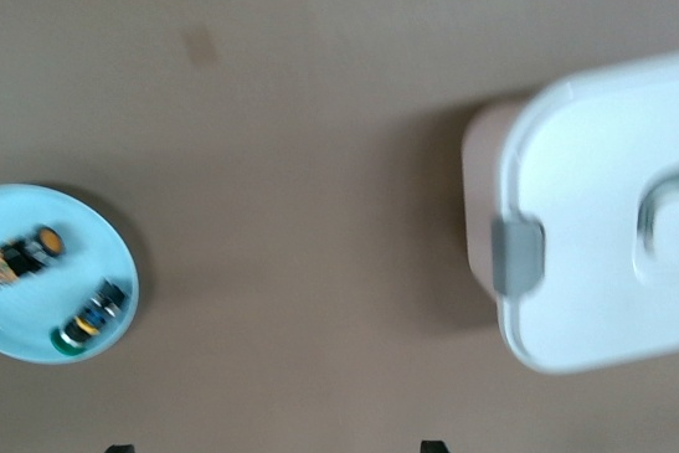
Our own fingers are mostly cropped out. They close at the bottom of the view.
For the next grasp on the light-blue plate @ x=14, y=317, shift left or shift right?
Left
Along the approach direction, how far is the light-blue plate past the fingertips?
Approx. 0.326 meters
